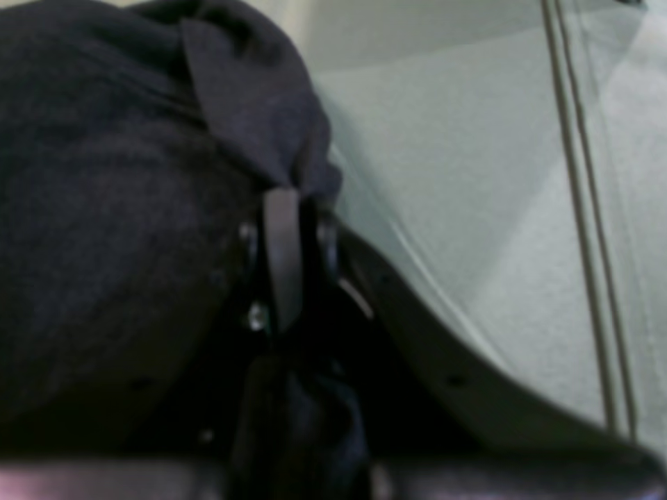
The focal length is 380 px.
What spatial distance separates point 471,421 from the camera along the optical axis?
52mm

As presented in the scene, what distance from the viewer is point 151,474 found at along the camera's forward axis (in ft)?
0.117

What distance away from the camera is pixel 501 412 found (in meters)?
0.054

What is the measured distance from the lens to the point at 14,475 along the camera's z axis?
0.112 feet
